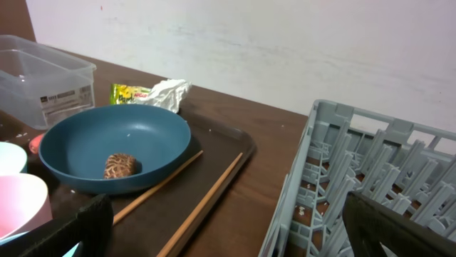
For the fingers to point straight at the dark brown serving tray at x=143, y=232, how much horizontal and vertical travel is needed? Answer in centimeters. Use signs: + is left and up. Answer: (+9.4, -14.5)
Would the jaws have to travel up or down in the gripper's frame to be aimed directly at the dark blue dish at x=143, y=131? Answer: down
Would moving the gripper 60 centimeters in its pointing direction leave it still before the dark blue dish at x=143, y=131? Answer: No
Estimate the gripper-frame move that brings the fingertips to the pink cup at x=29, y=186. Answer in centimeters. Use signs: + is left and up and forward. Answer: (+17.4, -6.1, +8.9)
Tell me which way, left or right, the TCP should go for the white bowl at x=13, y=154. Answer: left
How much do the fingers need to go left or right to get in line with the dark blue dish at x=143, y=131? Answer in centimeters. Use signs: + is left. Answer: +15.2
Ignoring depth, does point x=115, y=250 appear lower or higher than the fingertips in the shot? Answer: Lower
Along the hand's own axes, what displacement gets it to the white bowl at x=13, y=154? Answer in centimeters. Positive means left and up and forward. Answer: (+26.5, -7.8, +17.1)
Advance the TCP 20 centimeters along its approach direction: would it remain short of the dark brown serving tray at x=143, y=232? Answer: No
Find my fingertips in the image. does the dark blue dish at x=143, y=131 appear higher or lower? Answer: Higher
